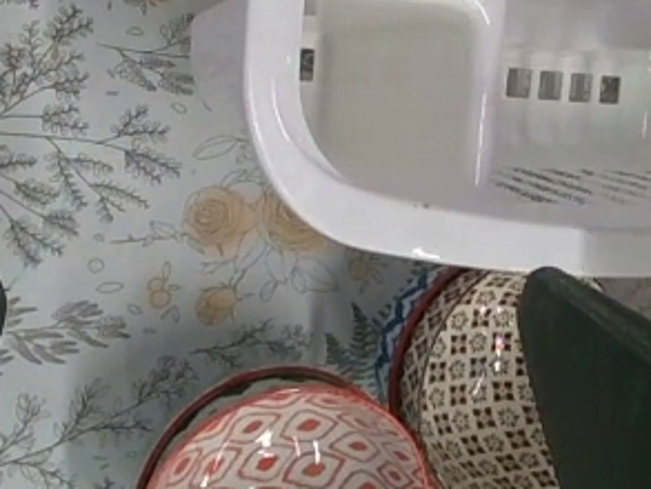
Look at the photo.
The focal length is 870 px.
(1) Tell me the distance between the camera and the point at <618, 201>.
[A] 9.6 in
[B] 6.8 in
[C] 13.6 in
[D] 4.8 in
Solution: C
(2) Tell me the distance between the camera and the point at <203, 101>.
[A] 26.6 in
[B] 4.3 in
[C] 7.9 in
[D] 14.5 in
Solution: D
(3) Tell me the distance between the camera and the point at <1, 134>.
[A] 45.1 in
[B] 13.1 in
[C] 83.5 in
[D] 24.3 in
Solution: B
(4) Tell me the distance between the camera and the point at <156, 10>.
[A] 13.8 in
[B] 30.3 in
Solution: A
